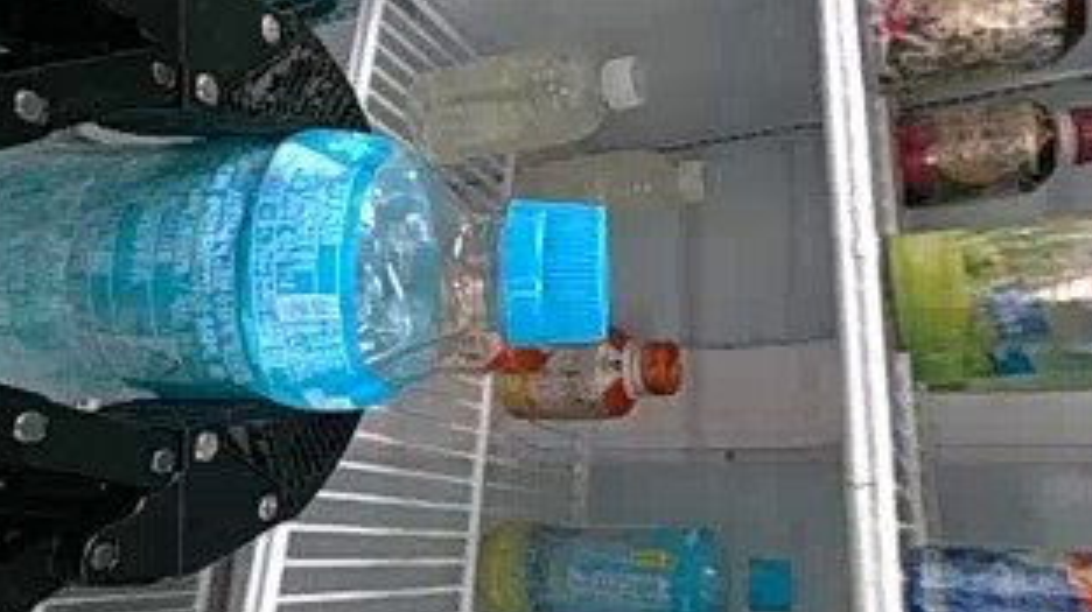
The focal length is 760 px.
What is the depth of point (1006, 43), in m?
0.358
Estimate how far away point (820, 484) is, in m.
0.594
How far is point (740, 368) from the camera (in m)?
0.644
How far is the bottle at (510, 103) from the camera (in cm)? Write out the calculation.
Actual size ~ 14.6 cm
Endpoints: (416, 119), (640, 82)
Size in the image = sqrt((640 - 416)**2 + (119 - 82)**2) = 227 px
Distance from the camera = focal length * actual size / size in the image = 760 * 14.6 / 227 = 48.9 cm
